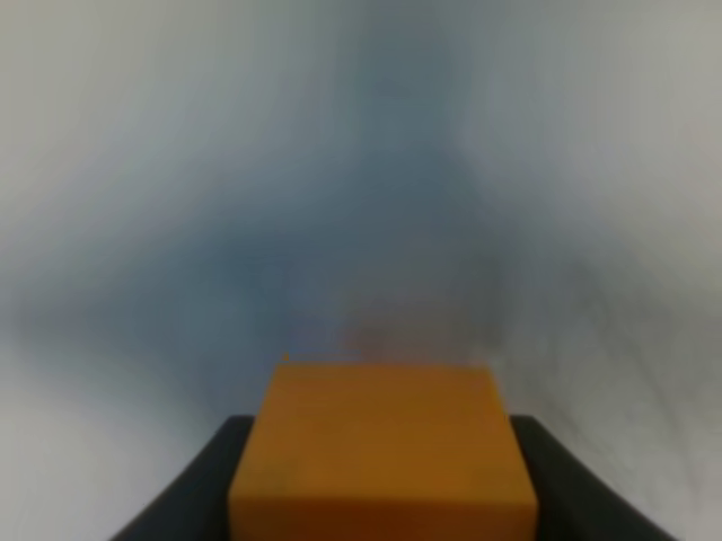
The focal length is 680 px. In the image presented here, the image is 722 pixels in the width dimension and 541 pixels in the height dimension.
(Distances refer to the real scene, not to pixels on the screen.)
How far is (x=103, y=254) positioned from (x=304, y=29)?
6.0cm

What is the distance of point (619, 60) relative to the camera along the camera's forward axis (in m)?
0.122

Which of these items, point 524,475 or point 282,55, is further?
point 282,55

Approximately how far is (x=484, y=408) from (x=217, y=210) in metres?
0.064

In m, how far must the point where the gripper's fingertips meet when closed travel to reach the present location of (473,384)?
0.019

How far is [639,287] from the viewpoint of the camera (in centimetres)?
13.8

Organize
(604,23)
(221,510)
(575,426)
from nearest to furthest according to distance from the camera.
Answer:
(221,510), (604,23), (575,426)

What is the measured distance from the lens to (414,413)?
11.3cm

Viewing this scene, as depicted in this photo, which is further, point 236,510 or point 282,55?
point 282,55

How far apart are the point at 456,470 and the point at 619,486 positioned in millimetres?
74

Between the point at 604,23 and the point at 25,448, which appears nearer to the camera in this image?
the point at 604,23

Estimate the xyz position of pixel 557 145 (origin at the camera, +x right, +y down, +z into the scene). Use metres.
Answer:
(0.036, -0.024, 0.128)

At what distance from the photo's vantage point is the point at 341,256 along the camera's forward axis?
0.451ft

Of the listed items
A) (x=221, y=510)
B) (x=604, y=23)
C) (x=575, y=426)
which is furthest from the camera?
(x=575, y=426)

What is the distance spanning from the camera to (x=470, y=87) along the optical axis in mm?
125

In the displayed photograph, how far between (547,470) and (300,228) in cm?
6.5

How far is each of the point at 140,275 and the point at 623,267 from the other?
9.7cm

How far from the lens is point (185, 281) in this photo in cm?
14.1

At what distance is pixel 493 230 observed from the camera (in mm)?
134

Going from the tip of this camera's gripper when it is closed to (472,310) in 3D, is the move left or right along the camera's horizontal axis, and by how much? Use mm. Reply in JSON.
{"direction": "right", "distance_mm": 18}

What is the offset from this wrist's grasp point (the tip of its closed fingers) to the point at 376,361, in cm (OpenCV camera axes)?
(-0.1, -1.2, 2.2)

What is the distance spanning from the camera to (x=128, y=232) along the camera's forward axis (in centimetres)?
13.7

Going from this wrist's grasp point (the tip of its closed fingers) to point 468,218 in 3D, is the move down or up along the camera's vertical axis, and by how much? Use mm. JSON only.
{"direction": "up", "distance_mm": 41}

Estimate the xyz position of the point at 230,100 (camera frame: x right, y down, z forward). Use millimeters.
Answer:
(-25, -32, 127)

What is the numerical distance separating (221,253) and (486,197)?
5.4cm

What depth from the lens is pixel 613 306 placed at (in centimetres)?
13.9

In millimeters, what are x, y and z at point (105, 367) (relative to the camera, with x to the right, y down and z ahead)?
(-56, 20, 148)
